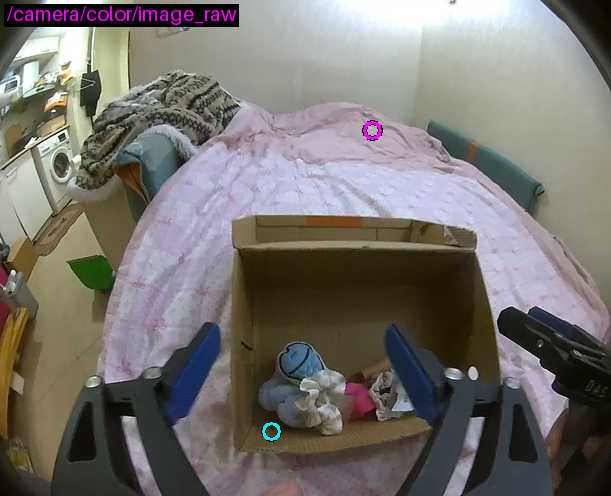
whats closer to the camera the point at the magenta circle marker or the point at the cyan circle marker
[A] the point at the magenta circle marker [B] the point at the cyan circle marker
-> [B]
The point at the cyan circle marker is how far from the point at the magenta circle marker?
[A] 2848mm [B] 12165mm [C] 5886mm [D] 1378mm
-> [D]
